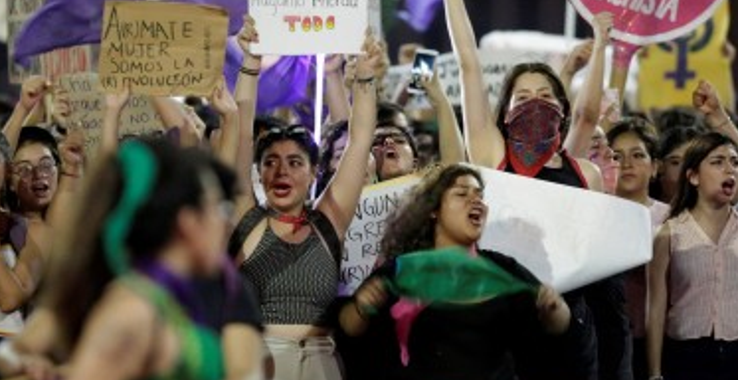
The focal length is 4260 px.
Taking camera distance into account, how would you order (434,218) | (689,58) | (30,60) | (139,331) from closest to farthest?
(139,331), (434,218), (30,60), (689,58)

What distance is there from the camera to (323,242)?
16.2m

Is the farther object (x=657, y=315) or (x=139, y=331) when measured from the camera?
(x=657, y=315)

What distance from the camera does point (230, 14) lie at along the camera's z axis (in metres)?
20.4

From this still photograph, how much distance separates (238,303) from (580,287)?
238 inches

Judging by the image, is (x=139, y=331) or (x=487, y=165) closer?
(x=139, y=331)

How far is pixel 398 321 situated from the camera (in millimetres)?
15684

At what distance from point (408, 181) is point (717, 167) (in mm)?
1374

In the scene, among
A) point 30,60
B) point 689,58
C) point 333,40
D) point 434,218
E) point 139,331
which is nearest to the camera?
point 139,331

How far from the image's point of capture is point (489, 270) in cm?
1527

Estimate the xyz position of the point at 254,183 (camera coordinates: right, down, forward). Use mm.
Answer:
(-491, -30, 18232)

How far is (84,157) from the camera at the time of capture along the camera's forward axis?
18474 millimetres

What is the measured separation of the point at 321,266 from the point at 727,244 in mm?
2402

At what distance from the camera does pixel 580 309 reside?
657 inches

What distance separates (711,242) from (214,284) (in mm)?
7474

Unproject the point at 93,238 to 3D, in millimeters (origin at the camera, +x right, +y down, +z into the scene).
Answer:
(-663, 117, 10269)

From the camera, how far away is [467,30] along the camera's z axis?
56.1ft

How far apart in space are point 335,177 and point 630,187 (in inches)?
98.8

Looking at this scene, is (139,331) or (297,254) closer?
(139,331)

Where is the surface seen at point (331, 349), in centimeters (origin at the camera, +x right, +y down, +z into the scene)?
(-14, 61, 1621)

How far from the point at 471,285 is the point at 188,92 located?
300 cm

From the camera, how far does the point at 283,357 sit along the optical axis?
15924mm

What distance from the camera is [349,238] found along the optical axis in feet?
57.6
